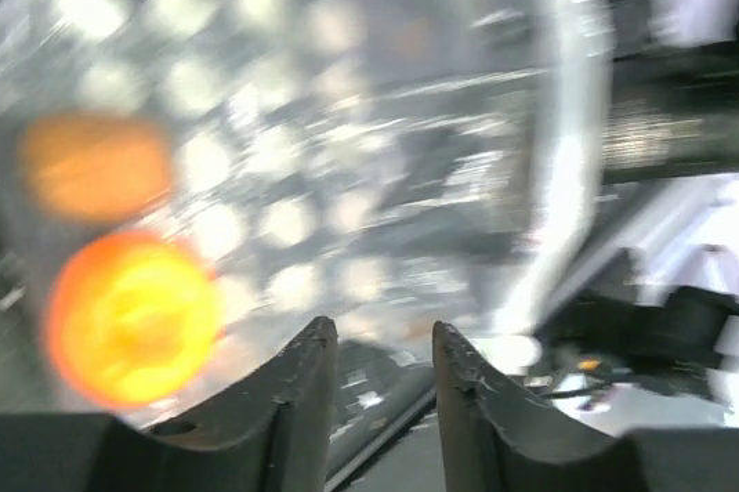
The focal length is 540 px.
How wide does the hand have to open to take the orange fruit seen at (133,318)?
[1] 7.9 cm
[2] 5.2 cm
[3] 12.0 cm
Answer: 1
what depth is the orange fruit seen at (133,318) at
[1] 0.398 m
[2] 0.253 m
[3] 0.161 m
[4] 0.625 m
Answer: 2
